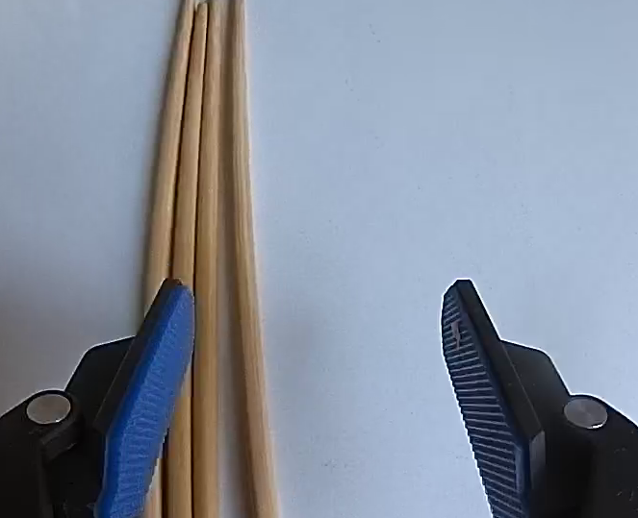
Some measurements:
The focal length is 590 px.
The camera is separated from the spot at [409, 297] by 17.5 centimetres.
Between the spot at [405, 118] and the spot at [267, 465], the one that comes first in depth is the spot at [267, 465].
The estimated depth of the spot at [102, 199] from the camera is 19.6 centimetres.
In this image, the depth of the spot at [413, 511] is roughly 15.0 centimetres.
The distance of the spot at [576, 261] from the spot at [405, 118] is about 7.7 centimetres.
The estimated distance from the spot at [102, 199] to the spot at [267, 465] is 10.6 centimetres.
The vector from the spot at [346, 375] to the spot at [409, 297] has a length of 3.0 centimetres.
